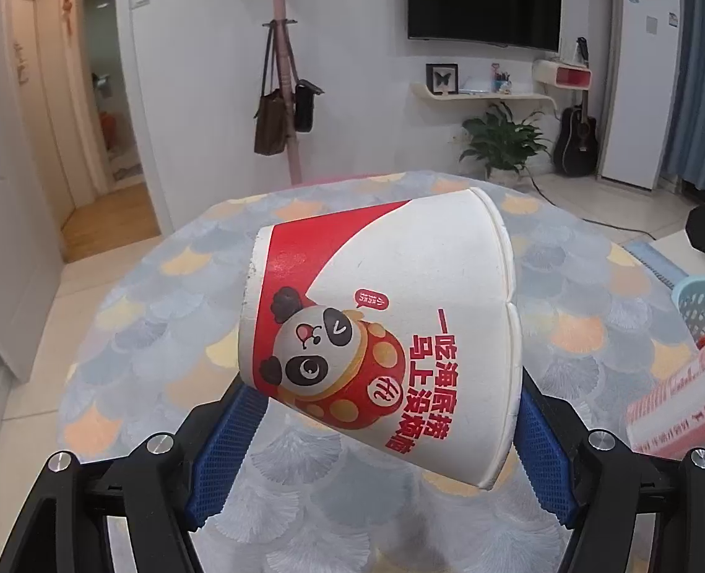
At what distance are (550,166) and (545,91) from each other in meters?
0.539

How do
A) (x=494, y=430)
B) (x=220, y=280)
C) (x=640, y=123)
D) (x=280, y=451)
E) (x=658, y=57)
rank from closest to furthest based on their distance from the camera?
1. (x=494, y=430)
2. (x=280, y=451)
3. (x=220, y=280)
4. (x=658, y=57)
5. (x=640, y=123)

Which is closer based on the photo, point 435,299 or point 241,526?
point 435,299

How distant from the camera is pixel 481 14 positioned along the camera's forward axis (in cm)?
148.8

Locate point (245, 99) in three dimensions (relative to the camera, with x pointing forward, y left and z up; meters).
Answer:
(1.487, 0.485, 0.810)

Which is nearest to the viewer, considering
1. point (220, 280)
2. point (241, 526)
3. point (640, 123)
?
point (241, 526)

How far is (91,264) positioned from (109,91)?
1607mm

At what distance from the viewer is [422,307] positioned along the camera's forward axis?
90 mm

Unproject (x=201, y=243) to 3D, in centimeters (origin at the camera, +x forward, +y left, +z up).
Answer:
(40.0, 16.9, 4.6)

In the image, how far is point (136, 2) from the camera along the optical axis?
3.482ft

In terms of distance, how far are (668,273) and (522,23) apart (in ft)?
5.320

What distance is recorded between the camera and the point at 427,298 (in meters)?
0.091

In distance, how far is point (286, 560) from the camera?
16.0 centimetres

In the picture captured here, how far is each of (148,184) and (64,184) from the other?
1.494 metres

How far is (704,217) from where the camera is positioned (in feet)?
0.308

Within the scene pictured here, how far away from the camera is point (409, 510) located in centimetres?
17.9

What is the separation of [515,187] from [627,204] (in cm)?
77.3

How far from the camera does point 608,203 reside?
1919mm

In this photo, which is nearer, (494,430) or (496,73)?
(494,430)

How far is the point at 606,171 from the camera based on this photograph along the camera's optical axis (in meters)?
2.138

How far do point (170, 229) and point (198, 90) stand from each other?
685 mm

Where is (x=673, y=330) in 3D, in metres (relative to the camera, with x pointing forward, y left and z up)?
(0.244, -0.279, -0.043)

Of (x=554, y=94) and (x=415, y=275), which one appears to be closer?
(x=415, y=275)
